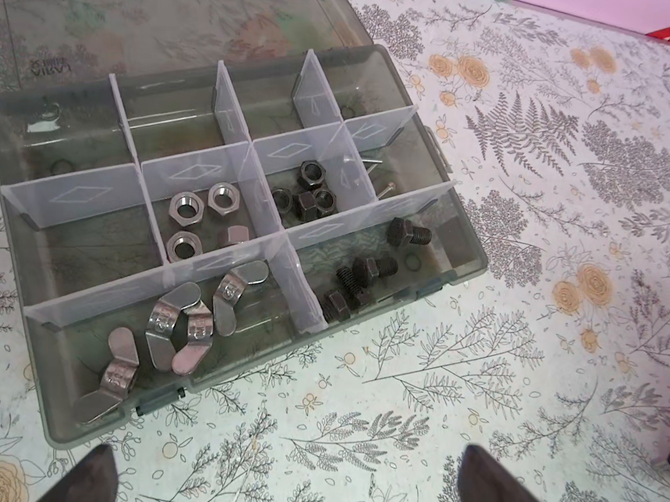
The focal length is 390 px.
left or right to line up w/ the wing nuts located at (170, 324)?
left

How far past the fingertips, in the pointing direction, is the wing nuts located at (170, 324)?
approximately 13.4 centimeters

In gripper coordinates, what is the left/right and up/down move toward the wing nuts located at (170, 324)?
7.7 centimeters to the left / 6.8 centimeters down

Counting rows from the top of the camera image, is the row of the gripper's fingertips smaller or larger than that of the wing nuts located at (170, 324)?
larger

